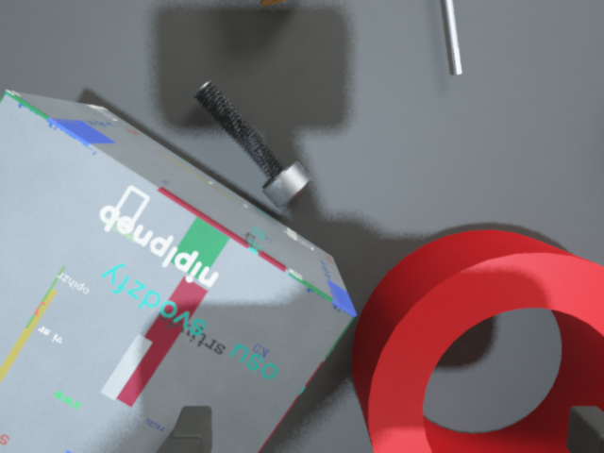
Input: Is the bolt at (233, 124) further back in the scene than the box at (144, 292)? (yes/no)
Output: yes
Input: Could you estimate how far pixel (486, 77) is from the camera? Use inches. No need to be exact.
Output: ~9in
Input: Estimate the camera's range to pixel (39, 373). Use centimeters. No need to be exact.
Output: ~16cm
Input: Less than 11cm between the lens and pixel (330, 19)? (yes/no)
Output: no
